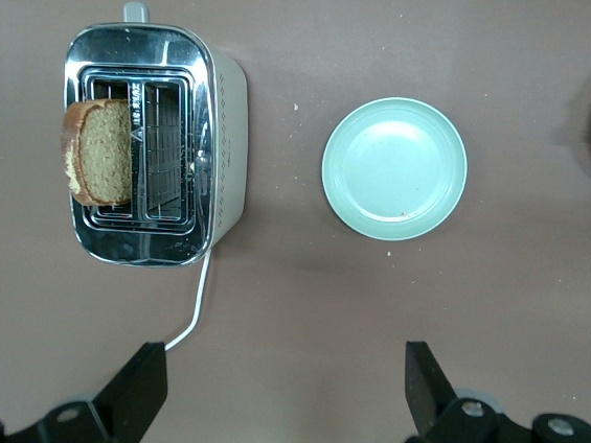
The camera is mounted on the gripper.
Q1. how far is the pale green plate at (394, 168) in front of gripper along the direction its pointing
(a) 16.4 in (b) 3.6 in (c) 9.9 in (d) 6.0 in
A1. (a)

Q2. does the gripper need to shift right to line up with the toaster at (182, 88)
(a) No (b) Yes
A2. (a)

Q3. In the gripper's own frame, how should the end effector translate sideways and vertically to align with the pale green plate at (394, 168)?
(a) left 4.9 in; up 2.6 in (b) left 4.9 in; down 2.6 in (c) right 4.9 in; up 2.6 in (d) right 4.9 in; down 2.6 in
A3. (c)

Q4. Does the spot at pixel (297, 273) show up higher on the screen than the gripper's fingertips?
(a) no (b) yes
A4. (b)

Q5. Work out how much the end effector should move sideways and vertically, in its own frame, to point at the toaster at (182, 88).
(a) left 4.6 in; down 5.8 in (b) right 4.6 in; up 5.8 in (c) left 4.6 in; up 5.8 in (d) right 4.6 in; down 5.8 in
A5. (c)

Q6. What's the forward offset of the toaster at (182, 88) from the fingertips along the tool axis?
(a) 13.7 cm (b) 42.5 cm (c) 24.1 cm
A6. (c)

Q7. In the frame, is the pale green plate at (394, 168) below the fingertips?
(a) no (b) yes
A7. (a)

